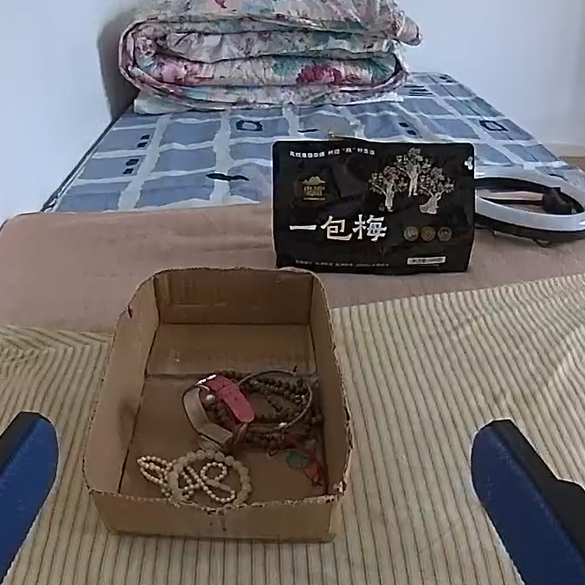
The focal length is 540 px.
- If a hook dragged the cardboard box @ (186,325) horizontally until it lined up with the picture's centre, would it move left or right?
- right
- The cardboard box @ (186,325) would linger in the frame longest under a pan in which direction, right or left?
- left
